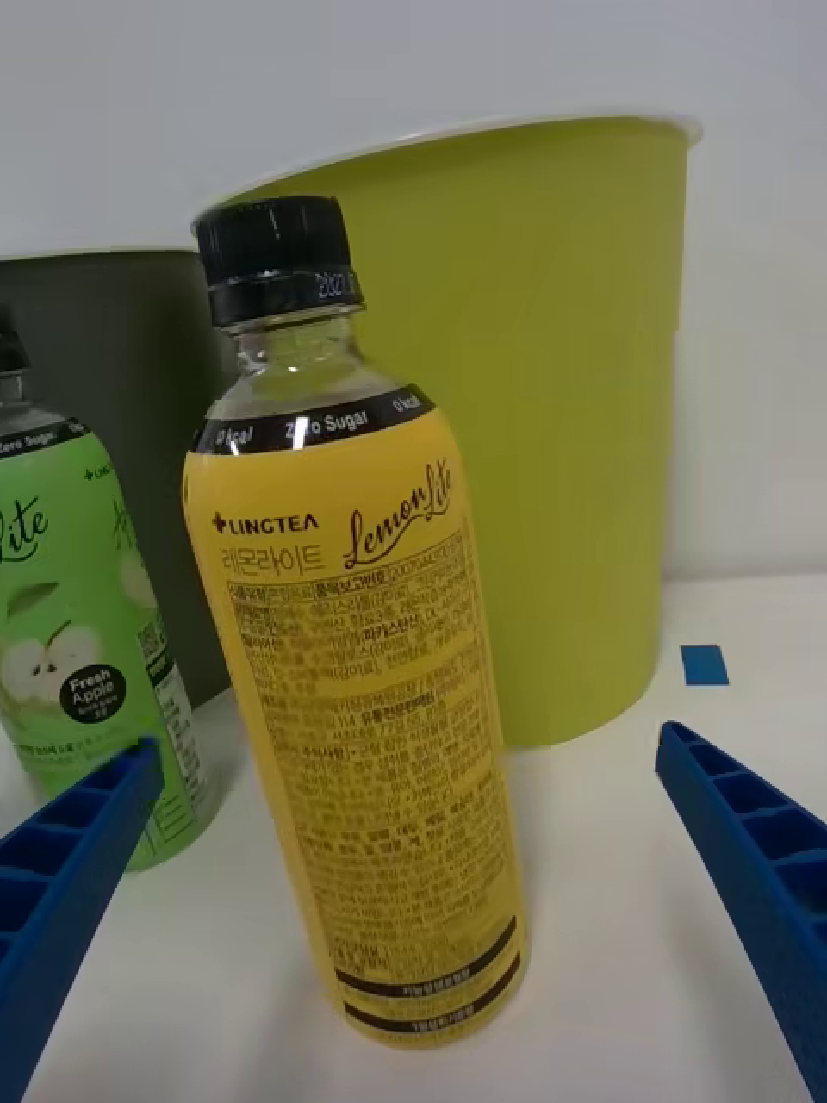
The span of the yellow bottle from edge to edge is 58 mm.
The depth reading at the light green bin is 235 mm.
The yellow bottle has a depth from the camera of 134 mm.
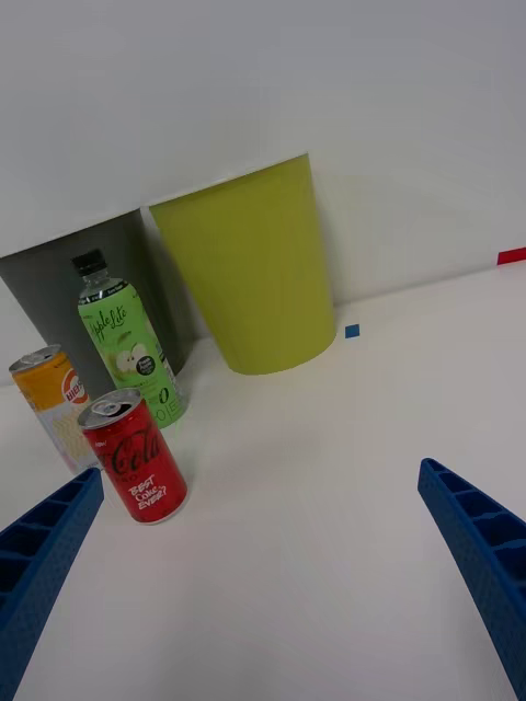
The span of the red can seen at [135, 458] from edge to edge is 50 mm.
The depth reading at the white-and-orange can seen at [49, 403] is 411 mm.
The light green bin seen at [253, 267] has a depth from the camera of 468 mm.
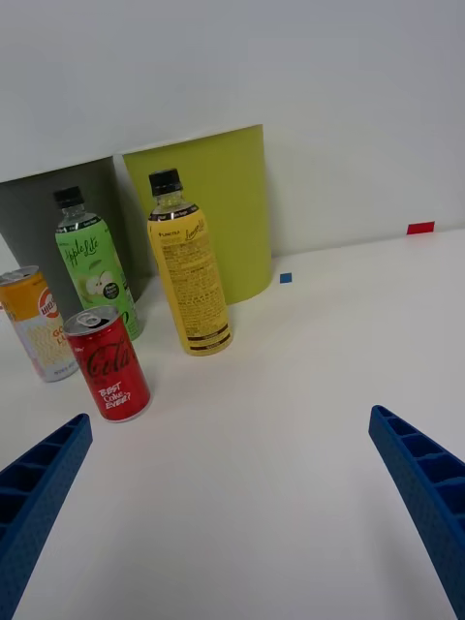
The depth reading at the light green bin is 487 mm.
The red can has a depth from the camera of 342 mm.
